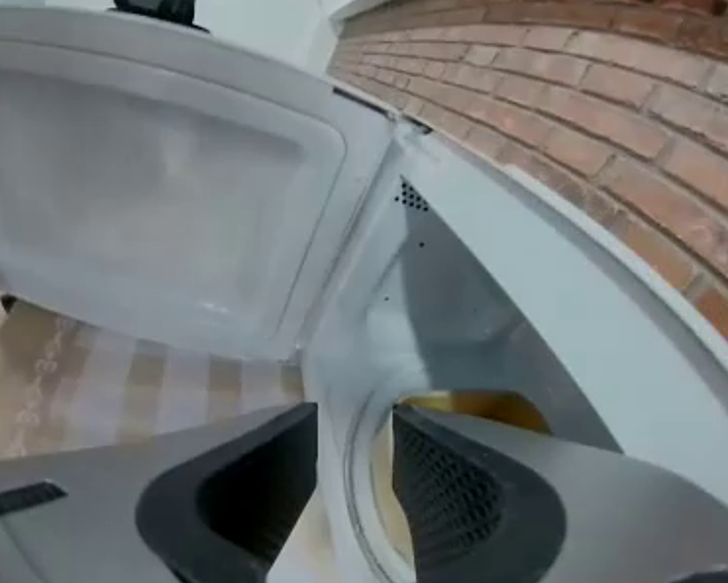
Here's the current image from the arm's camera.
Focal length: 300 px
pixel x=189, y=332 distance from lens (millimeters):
249
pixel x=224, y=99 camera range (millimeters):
129
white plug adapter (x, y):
No white plug adapter in view.
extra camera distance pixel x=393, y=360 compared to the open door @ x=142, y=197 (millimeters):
130
